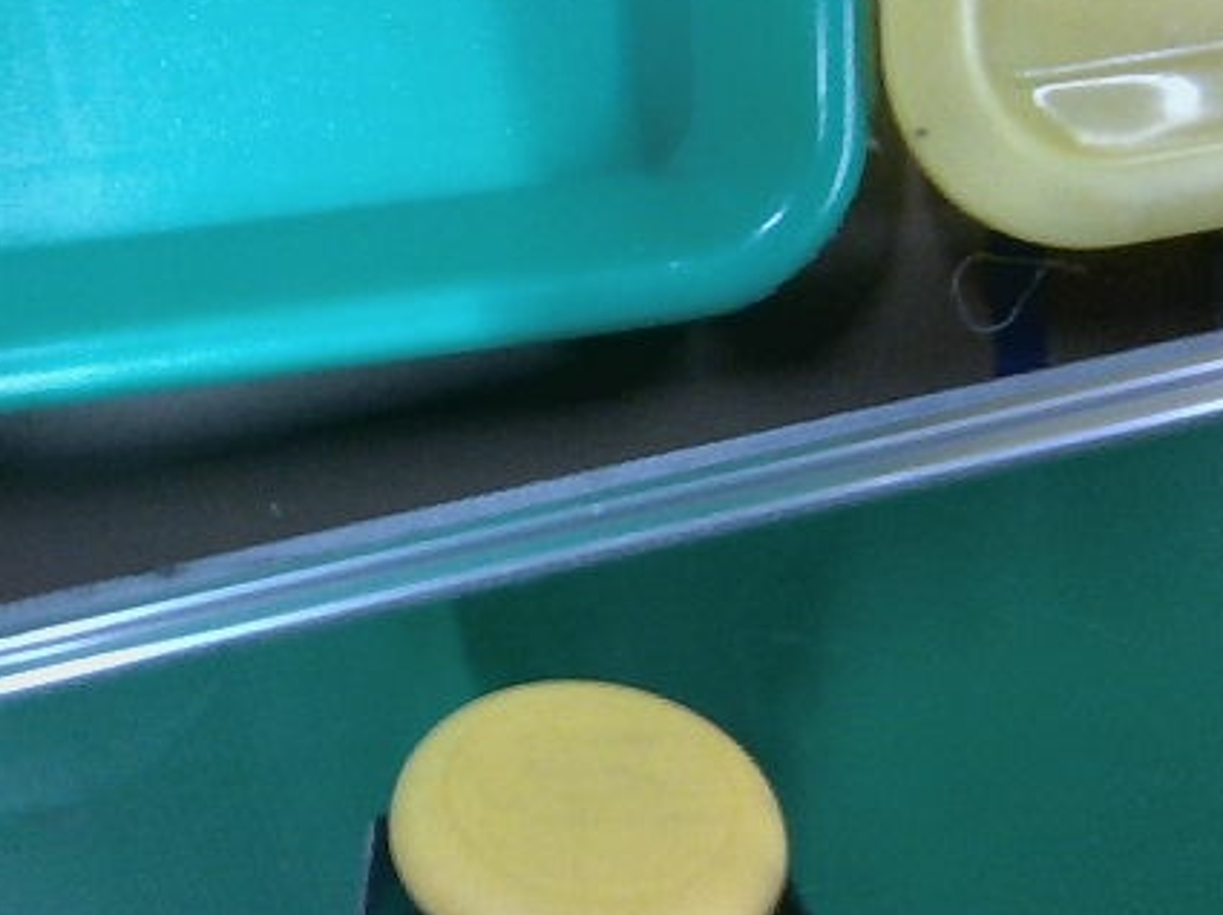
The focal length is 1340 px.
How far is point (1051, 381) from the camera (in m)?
0.20
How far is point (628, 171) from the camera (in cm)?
22.6
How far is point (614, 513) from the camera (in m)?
0.18
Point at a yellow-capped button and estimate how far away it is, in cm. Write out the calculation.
Position in the image: (585, 832)
Opposite edges: (404, 771), (778, 895)
Size in the image = √((778 - 404)² + (895 - 771)²) = 394 px
Real size ≈ 3.8 cm
Distance = focal length × real size / size in the image = 1340 × 3.8 / 394 = 12.9 cm
